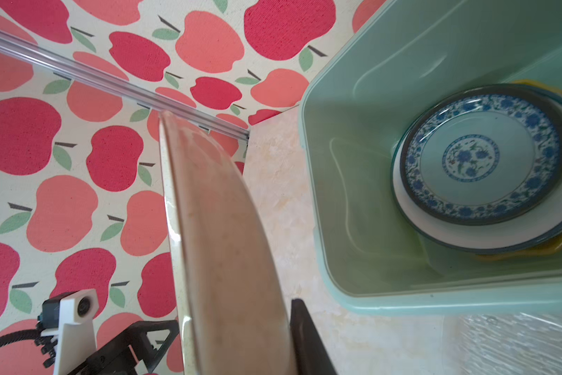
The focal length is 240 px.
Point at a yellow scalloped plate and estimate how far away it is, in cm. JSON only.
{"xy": [547, 248], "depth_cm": 22.7}
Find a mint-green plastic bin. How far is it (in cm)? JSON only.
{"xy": [460, 33], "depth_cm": 25.1}
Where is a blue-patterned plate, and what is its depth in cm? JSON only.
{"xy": [486, 153], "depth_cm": 26.9}
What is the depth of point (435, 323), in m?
0.306
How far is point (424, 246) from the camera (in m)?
0.329
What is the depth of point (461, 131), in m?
0.293
